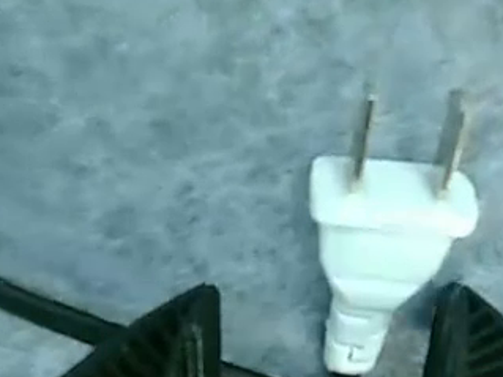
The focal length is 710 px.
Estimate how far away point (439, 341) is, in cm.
11.6
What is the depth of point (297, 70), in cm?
10.5
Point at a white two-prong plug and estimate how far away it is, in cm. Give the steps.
Pixel: (390, 218)
Edges: (320, 238), (475, 223)
Size in pixels = sqrt((475 - 320)^2 + (238 - 223)^2) = 156 px
Actual size: about 2.3 cm
Depth = focal length * actual size / size in pixels = 710 * 2.3 / 156 = 10.5 cm
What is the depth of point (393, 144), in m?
0.112
